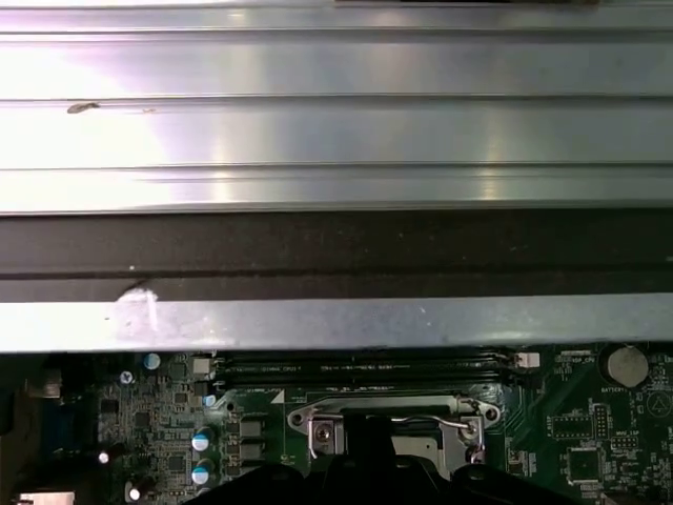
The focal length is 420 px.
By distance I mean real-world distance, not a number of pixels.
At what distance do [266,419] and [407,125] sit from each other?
0.573 feet

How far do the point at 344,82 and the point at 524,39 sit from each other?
0.108 meters

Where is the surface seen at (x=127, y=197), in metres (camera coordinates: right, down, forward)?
(-0.122, -0.036, 0.241)

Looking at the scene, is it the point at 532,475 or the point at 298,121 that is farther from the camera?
the point at 298,121

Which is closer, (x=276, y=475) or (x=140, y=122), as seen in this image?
(x=276, y=475)

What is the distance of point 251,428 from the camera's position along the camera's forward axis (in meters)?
0.194

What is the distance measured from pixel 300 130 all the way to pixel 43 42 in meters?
0.155

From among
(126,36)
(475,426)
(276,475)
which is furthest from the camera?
(126,36)

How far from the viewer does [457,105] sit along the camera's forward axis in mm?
238

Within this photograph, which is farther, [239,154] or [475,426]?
[239,154]

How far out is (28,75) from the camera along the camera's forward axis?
0.771 ft

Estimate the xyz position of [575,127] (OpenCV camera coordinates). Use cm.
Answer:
(13.9, -7.6, 23.9)

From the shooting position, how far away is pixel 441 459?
0.193 m

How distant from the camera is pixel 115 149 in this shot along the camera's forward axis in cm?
23.8

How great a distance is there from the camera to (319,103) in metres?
0.237

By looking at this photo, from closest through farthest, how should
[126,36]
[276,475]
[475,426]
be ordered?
1. [276,475]
2. [475,426]
3. [126,36]

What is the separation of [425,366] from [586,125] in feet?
0.553

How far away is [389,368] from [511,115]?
0.160m

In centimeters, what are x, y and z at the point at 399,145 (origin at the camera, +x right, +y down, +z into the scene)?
(3.6, -6.4, 23.7)

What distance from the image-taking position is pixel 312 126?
23.7cm

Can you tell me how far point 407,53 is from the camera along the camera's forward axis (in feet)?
0.783

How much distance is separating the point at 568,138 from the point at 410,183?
95 mm

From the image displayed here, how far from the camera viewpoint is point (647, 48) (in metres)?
0.239
